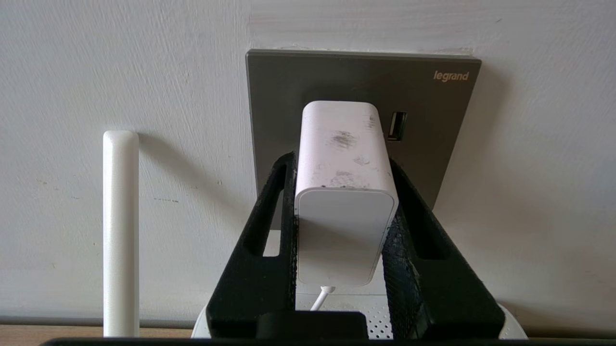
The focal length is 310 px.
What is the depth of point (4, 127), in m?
0.142
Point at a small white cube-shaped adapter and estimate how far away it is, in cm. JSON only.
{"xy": [343, 192], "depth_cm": 9.0}
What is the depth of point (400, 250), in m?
0.086
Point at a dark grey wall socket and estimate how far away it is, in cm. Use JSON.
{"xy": [433, 124], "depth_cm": 12.9}
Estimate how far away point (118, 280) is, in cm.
13.7
